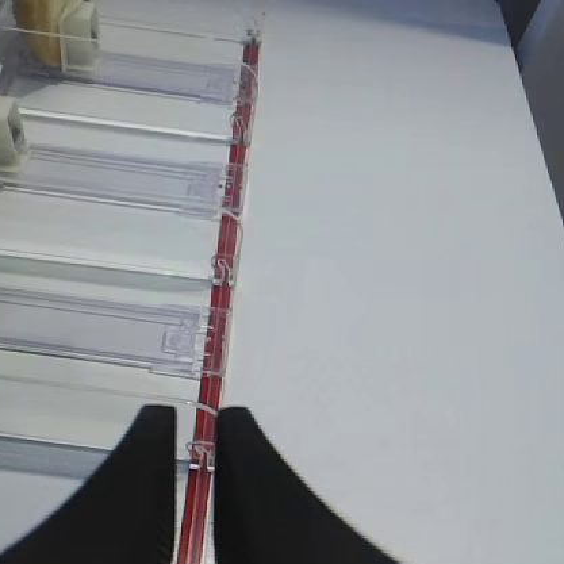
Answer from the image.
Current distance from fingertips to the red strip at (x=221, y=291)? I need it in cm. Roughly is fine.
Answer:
23 centimeters
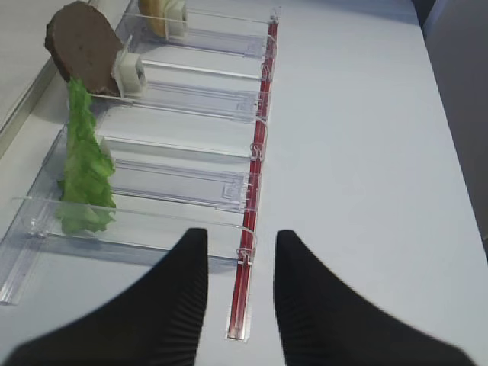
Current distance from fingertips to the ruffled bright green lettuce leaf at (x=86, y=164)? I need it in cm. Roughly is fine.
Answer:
17 centimeters
